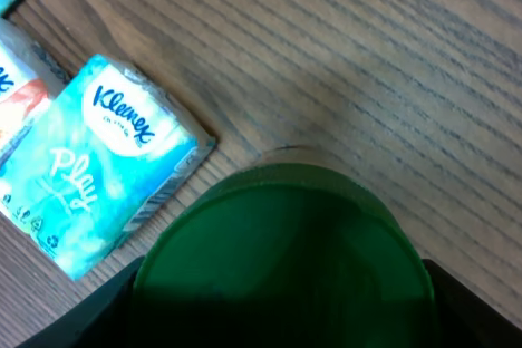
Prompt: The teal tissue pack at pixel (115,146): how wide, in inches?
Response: 2.9 inches

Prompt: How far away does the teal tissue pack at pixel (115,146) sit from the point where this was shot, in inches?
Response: 5.3 inches

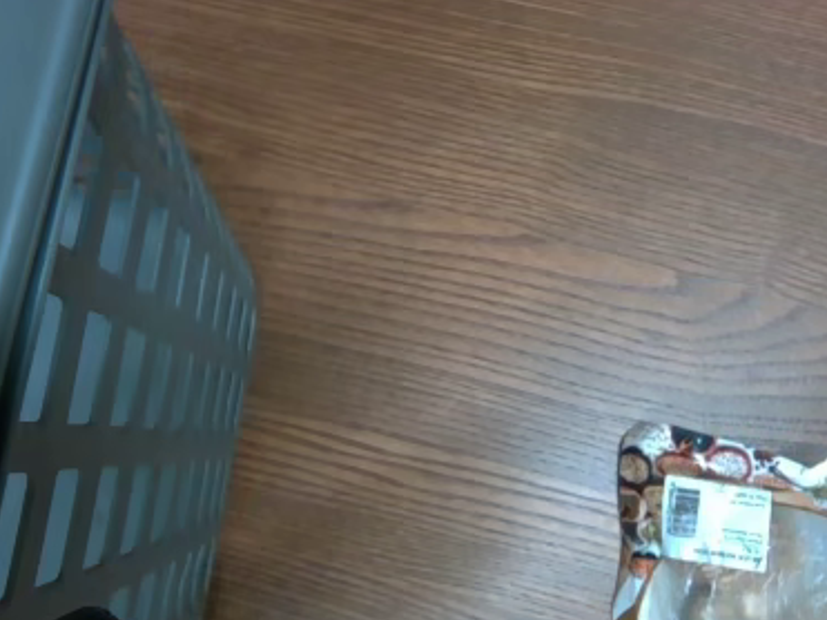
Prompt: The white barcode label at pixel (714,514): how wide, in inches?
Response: 1.9 inches

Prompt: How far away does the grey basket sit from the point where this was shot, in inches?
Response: 3.9 inches

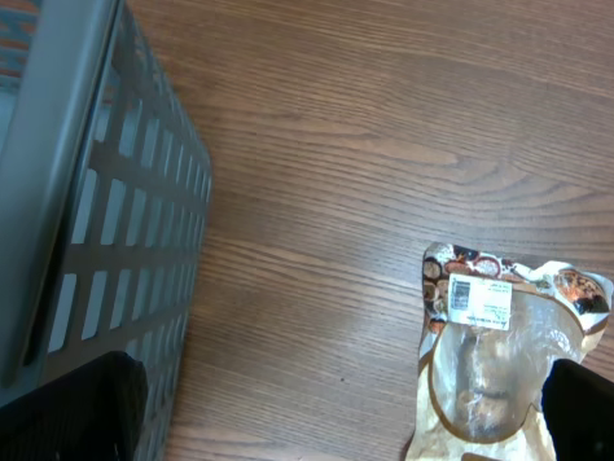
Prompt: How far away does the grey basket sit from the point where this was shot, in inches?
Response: 4.0 inches

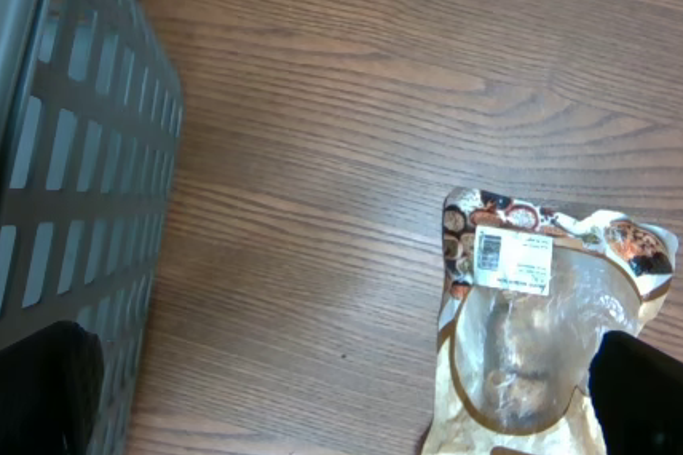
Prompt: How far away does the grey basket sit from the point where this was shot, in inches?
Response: 4.2 inches

